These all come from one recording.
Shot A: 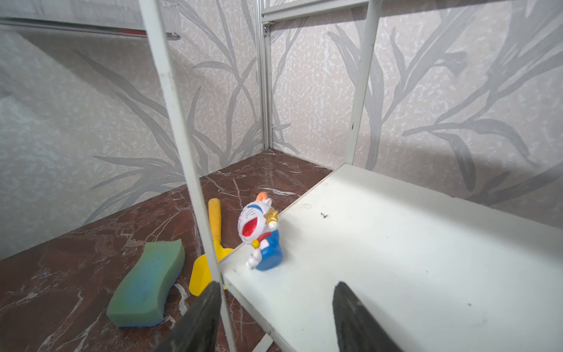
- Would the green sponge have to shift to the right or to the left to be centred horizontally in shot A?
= right
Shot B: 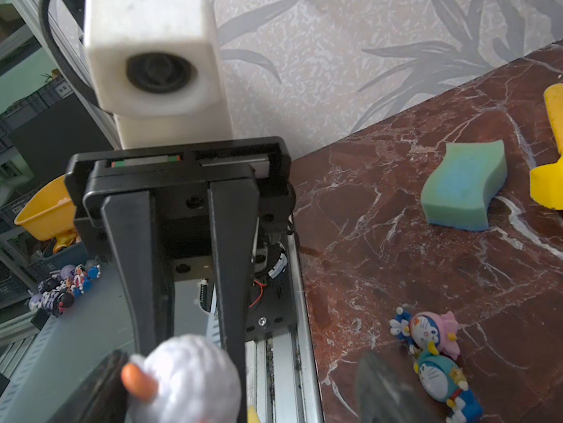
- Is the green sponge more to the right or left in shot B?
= right
